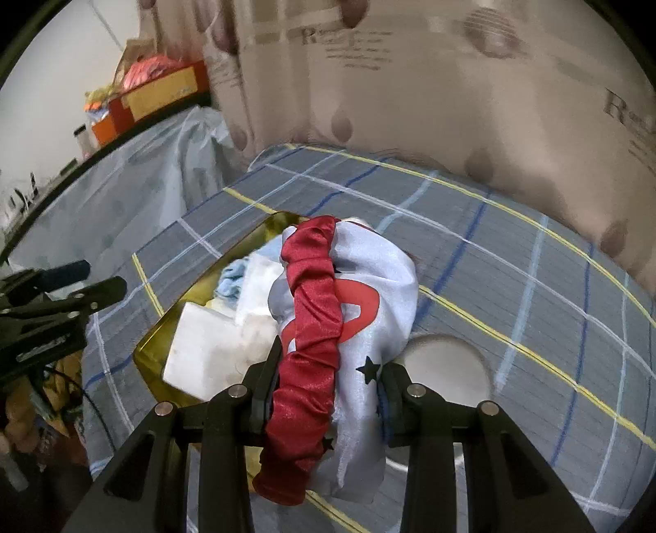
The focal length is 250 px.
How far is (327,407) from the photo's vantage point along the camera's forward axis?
7.9cm

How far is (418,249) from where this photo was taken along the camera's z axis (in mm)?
292

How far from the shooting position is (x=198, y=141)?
67.4 centimetres

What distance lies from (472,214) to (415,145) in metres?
0.164

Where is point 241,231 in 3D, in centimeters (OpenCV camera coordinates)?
(-12.6, -7.0, 35.5)

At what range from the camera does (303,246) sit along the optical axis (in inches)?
3.99

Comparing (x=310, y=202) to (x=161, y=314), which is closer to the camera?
(x=161, y=314)

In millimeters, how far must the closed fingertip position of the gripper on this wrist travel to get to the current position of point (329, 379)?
47

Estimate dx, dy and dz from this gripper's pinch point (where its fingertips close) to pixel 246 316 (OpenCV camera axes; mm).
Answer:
(-58, -9, 44)

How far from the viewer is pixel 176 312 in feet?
0.710

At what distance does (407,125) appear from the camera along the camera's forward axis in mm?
362

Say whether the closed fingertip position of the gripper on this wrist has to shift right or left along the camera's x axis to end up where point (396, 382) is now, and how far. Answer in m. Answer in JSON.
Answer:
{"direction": "right", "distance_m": 0.024}

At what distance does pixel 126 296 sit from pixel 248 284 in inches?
10.58

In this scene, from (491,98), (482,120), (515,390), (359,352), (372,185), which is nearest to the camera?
(359,352)

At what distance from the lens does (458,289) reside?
24.9 centimetres

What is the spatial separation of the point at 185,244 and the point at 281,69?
1.392 ft

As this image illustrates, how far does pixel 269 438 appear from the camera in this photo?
0.067 metres

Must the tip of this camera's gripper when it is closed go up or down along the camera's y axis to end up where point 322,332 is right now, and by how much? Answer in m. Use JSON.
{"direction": "up", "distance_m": 0.017}

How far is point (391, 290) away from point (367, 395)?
4.3 centimetres

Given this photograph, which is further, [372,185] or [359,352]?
[372,185]

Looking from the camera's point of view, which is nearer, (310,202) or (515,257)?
(515,257)

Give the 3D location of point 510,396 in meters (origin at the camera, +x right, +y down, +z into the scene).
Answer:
(0.168, 0.108, 0.166)

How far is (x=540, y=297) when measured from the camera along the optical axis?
223 millimetres

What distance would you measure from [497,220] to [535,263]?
88 millimetres

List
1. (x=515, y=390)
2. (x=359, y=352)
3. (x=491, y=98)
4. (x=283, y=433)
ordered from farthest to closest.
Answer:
(x=491, y=98) → (x=515, y=390) → (x=359, y=352) → (x=283, y=433)

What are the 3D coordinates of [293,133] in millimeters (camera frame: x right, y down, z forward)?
(-83, -361, 554)

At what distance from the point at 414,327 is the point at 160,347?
0.831 feet
